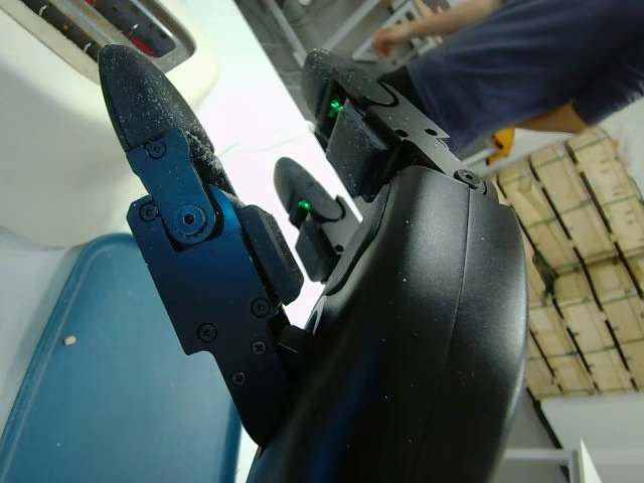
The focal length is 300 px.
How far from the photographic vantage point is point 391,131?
3.49 inches

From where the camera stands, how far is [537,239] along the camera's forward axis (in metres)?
2.417

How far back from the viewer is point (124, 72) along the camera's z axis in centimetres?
7.1

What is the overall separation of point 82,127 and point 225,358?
0.432 ft

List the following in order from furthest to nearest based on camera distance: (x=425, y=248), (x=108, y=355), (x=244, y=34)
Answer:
(x=244, y=34) > (x=108, y=355) > (x=425, y=248)

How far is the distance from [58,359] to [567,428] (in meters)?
3.538

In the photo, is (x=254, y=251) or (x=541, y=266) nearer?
(x=254, y=251)

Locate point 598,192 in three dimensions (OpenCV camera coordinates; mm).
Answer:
(2047, -310, 2115)

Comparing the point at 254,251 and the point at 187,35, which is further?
the point at 187,35

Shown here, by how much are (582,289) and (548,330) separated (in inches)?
15.60

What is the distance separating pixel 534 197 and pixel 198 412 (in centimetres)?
279.5

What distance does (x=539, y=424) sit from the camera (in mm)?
2525

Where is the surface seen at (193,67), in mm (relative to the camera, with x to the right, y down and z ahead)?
(-69, -99, 177)

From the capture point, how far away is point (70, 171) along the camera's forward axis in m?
0.164

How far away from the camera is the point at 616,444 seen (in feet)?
7.382

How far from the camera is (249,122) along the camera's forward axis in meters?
0.451

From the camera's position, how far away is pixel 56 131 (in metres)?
0.136

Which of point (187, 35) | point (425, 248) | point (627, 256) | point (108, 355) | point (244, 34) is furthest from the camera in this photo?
point (627, 256)

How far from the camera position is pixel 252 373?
0.068m

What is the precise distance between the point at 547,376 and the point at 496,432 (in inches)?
128.27

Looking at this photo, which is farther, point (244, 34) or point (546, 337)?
point (546, 337)

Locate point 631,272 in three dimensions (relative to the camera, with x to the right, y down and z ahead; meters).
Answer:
(2.302, 0.259, 2.106)

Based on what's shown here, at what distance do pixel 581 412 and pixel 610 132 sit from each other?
2144 millimetres
